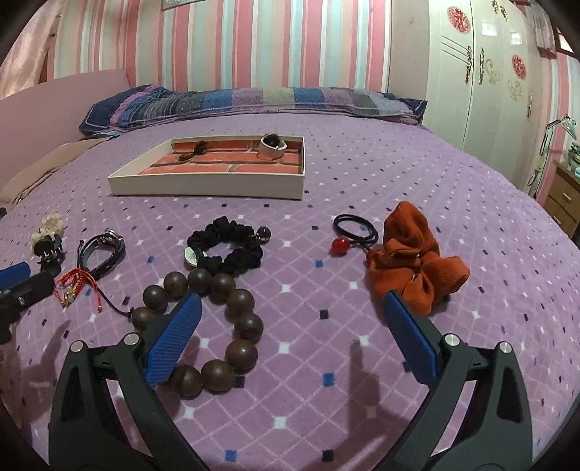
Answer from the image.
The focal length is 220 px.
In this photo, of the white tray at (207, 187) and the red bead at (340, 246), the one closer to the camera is the red bead.
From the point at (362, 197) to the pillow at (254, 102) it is thirty-nine inches.
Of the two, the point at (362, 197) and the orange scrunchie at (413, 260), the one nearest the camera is the orange scrunchie at (413, 260).
